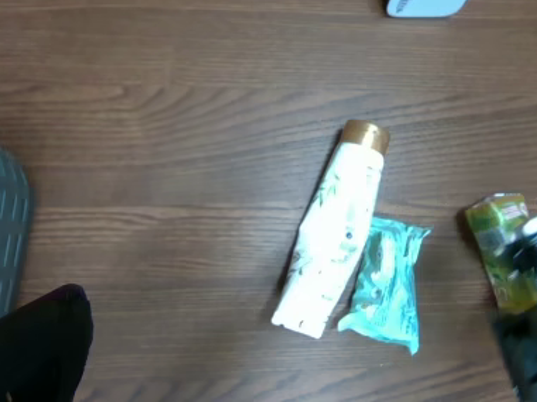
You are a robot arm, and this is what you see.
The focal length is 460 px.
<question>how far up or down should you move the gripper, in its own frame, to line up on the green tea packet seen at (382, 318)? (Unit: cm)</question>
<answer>25.6 down</answer>
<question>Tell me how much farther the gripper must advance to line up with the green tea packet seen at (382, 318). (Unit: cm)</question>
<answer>24.2</answer>
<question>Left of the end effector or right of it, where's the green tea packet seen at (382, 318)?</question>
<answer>right</answer>
